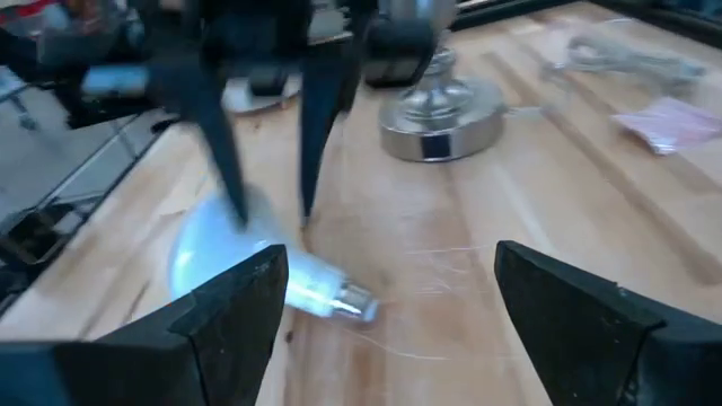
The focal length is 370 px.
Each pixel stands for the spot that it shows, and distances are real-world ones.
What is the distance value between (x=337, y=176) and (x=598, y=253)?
0.760 feet

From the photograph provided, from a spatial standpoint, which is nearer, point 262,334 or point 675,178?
point 262,334

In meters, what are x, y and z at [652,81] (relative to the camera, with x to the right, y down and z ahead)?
(0.282, -0.115, 0.346)

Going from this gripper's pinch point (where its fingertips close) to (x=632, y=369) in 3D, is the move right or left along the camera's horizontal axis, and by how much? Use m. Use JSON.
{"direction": "right", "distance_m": 0.036}

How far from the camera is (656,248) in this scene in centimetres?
21.8

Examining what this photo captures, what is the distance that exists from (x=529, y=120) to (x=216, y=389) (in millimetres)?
375

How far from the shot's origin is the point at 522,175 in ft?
0.987

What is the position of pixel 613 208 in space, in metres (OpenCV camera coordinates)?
(0.176, 0.004, 0.250)

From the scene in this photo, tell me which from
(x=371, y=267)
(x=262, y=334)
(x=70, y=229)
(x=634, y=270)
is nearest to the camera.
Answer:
(x=262, y=334)

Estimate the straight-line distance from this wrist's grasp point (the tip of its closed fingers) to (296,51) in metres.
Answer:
0.120

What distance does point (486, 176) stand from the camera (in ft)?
1.022

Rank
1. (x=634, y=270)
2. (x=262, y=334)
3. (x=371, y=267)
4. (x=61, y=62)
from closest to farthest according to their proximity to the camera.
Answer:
(x=262, y=334) < (x=61, y=62) < (x=634, y=270) < (x=371, y=267)

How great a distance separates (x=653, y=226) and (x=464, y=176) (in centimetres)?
13.6

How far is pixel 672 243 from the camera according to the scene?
0.218 meters

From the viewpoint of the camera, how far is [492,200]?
0.944 feet

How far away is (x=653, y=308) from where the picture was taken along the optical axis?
0.065 meters

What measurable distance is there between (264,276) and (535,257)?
0.066 metres

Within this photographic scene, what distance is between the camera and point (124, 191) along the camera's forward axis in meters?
0.477

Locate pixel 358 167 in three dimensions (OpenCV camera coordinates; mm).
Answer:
(0, -35, 375)

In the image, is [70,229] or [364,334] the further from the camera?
[70,229]

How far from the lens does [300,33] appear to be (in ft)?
0.571

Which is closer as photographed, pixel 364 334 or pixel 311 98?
pixel 311 98

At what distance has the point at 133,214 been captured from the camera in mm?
420

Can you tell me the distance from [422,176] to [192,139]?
389 millimetres

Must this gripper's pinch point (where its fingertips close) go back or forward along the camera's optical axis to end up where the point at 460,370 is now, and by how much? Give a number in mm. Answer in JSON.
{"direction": "forward", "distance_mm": 84}

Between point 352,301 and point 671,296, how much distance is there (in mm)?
174

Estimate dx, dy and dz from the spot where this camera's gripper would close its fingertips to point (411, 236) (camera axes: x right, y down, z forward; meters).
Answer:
(0.030, 0.008, 0.171)
